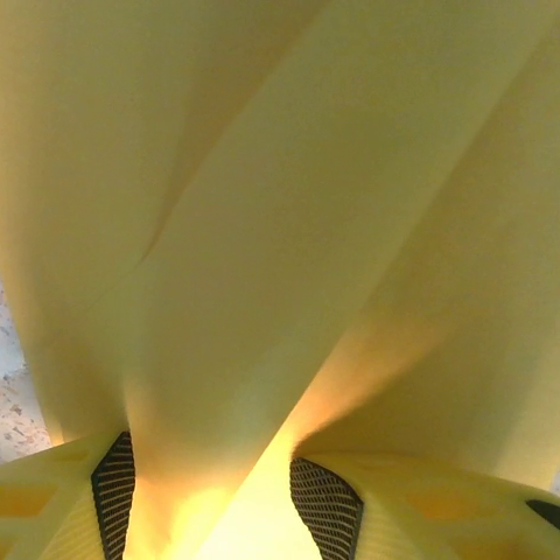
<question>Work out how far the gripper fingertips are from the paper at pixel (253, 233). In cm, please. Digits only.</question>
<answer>5.1</answer>
